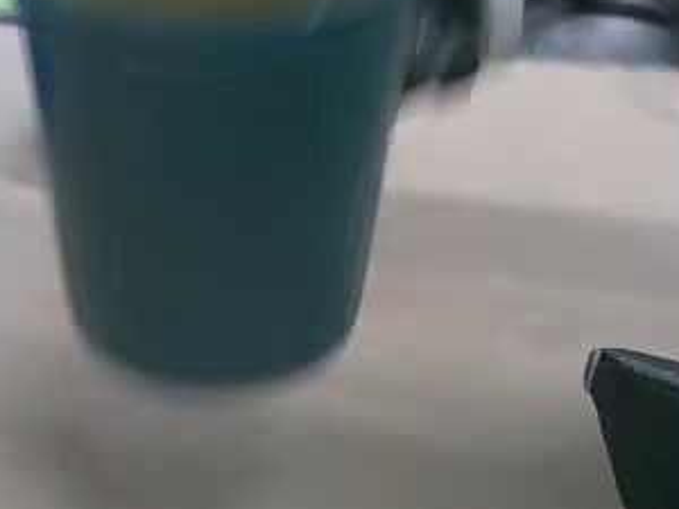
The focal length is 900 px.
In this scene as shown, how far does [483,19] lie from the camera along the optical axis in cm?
26.7

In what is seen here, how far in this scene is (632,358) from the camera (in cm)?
9.3

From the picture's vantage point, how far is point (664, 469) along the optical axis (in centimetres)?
9.0

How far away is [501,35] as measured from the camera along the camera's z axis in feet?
0.885
